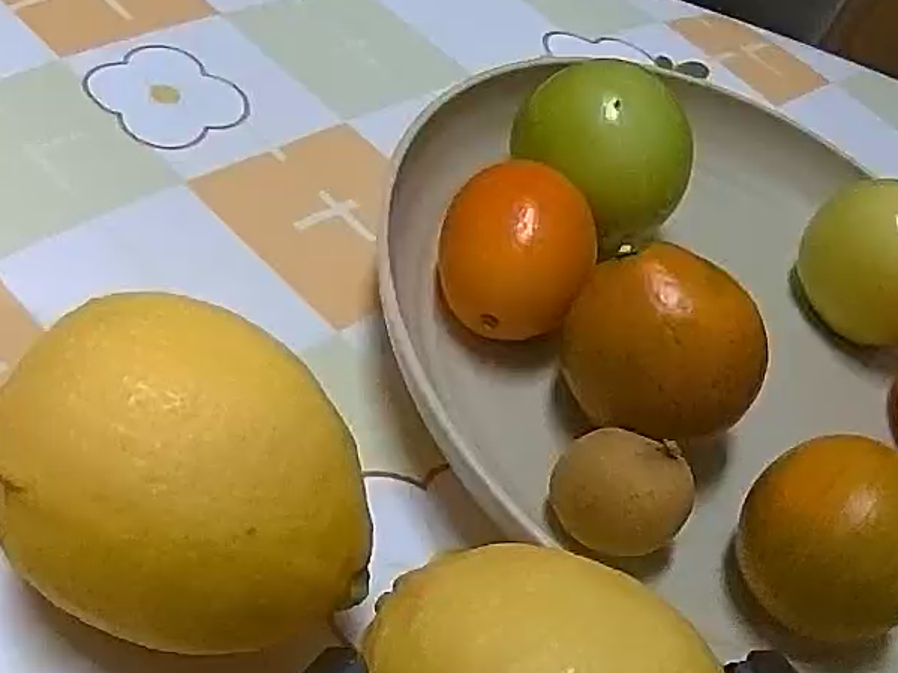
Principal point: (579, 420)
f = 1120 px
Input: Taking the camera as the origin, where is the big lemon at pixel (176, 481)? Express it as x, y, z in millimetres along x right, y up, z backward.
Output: (-53, -10, -155)
